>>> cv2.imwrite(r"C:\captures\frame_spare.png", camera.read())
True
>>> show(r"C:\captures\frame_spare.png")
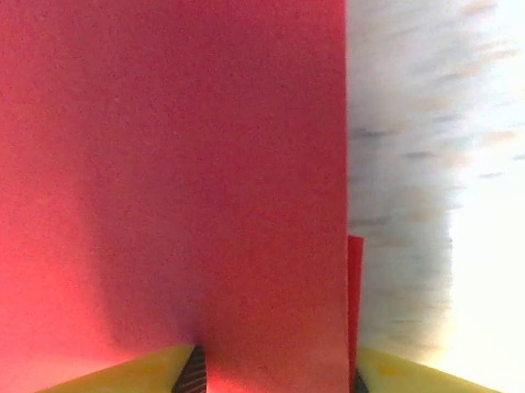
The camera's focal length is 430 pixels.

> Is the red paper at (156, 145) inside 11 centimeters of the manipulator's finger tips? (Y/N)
Y
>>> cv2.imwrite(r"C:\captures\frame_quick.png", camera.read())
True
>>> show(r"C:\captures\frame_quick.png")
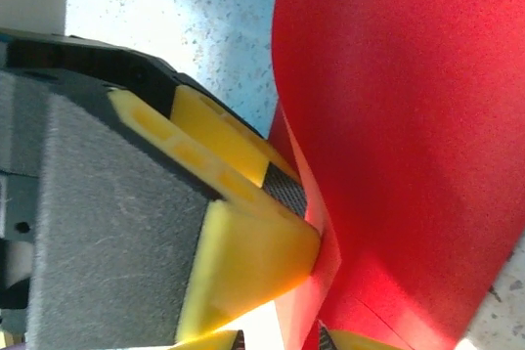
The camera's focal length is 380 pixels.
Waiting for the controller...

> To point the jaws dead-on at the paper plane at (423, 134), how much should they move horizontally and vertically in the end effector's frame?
right 3.7 centimeters / up 4.4 centimeters
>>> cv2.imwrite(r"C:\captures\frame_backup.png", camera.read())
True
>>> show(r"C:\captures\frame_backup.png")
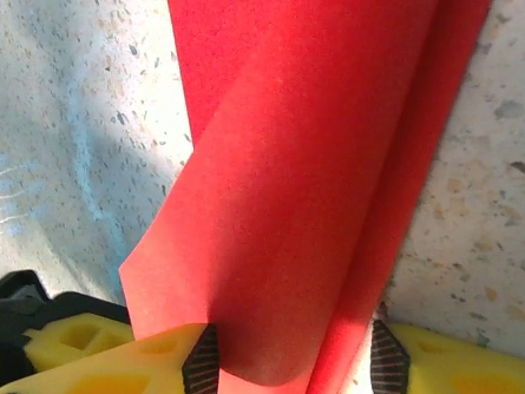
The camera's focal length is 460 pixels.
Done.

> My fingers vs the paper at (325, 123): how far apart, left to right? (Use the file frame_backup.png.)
right 0.4 centimeters
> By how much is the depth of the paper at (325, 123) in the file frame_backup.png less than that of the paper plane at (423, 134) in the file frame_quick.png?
2.9 centimeters
